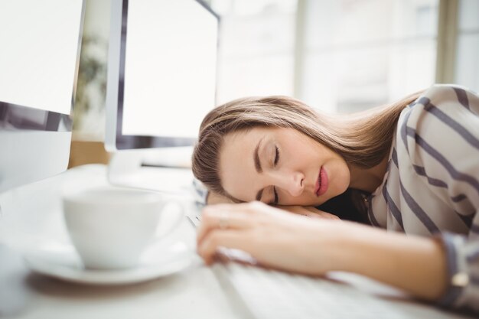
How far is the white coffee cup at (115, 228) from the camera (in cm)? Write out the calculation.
Edges: (64, 216), (182, 216)
True size ≈ 10.7 cm
Size in pixels = 182 - 64 = 118 px
Focal length ≈ 330 px
Distance = focal length * true size / size in pixels = 330 * 10.7 / 118 = 29.9 cm
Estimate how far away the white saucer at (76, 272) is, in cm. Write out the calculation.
Edges: (27, 265), (200, 261)
True size ≈ 16.1 cm
Size in pixels = sqrt((200 - 27)^2 + (265 - 261)^2) = 173 px
Distance = focal length * true size / size in pixels = 330 * 16.1 / 173 = 30.7 cm
